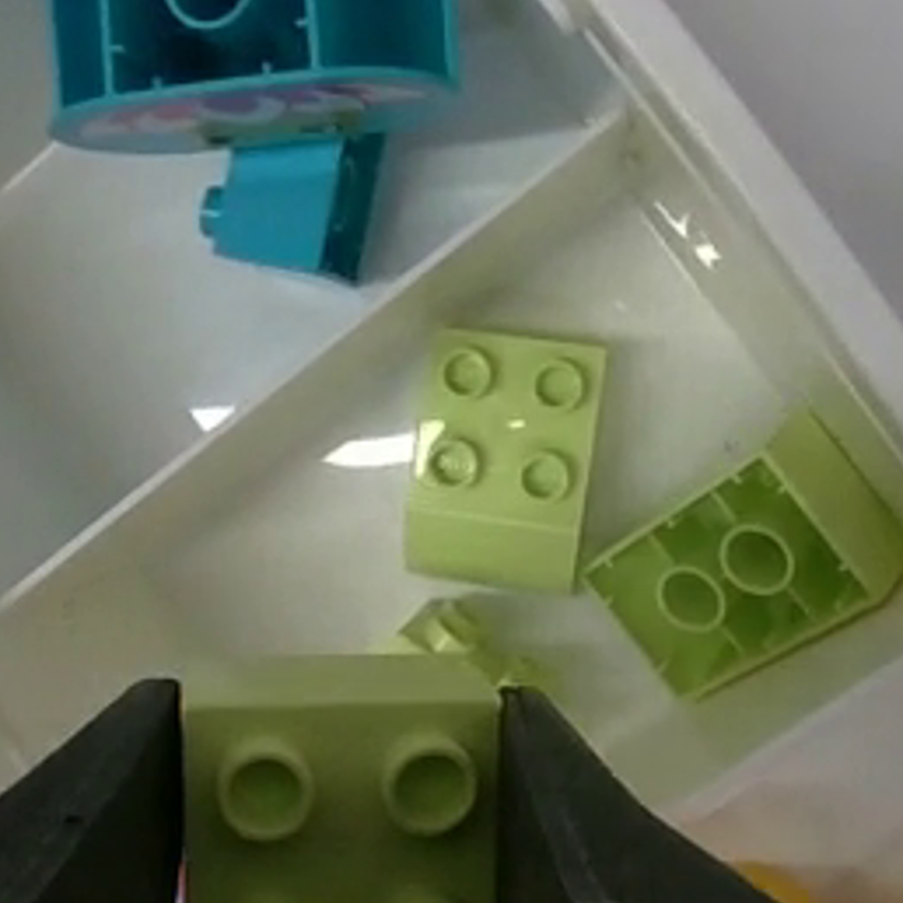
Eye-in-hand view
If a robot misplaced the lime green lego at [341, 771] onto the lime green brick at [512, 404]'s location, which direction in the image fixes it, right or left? left
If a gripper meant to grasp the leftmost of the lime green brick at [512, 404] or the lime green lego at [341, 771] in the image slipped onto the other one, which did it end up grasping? the lime green brick
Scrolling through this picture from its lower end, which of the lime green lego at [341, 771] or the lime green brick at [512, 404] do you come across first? the lime green lego
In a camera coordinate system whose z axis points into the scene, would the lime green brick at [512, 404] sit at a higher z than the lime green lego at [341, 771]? yes
